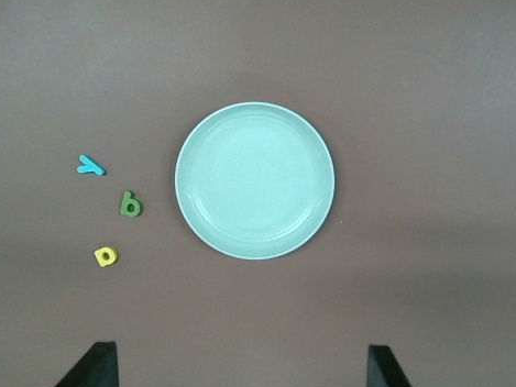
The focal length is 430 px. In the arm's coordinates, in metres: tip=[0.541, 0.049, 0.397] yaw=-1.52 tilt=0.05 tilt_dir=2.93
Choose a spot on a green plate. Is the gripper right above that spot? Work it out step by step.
Green plate: at (255, 180)
Spot straight below the gripper: (267, 194)
Gap right in the image ~ -0.015 m
Gap up in the image ~ 0.019 m
Image right, in the arm's axes = (cos(yaw), sin(yaw)) = (cos(-1.52), sin(-1.52)) = (0.051, -0.999)
Image up, in the arm's axes = (-sin(yaw), cos(yaw)) = (0.999, 0.051)
Move = gap right * image right + gap up * image up = -0.015 * (0.051, -0.999) + 0.019 * (0.999, 0.051) = (0.018, 0.016) m
Target = tip + move = (0.541, 0.049) + (0.018, 0.016) = (0.559, 0.065) m
Distance to move = sqrt(0.018**2 + 0.016**2) = 0.024 m
Lined up (within 0.02 m)? 0.024 >= 0.02, so no
